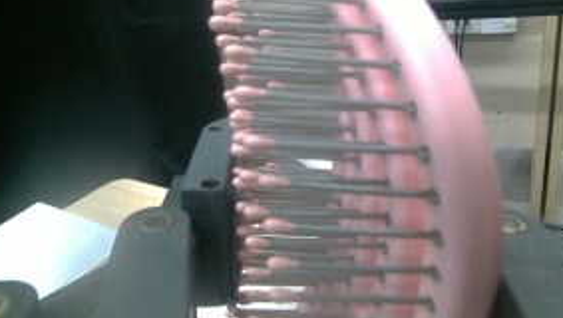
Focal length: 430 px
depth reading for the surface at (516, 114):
1.21 m
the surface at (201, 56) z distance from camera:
1.22 m
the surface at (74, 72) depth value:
1.38 m
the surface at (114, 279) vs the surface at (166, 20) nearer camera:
the surface at (114, 279)
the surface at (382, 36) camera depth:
0.06 m
